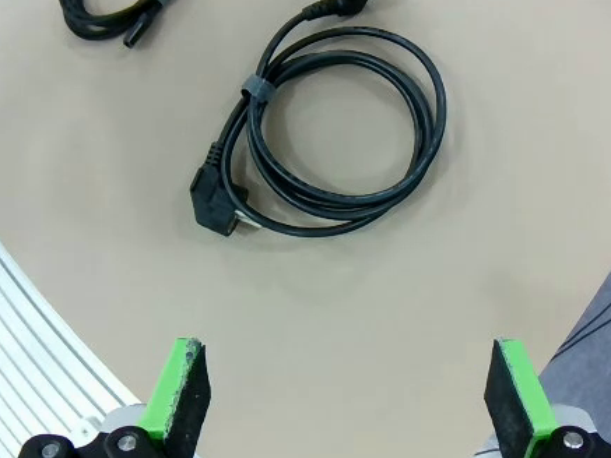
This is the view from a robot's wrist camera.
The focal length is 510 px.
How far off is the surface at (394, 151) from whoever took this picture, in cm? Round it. 35cm
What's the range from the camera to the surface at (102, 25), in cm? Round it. 40cm
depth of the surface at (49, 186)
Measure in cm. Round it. 41cm
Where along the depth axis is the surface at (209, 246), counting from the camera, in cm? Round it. 37cm
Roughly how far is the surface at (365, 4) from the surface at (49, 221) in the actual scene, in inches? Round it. 13in
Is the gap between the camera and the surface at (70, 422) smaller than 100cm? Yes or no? Yes
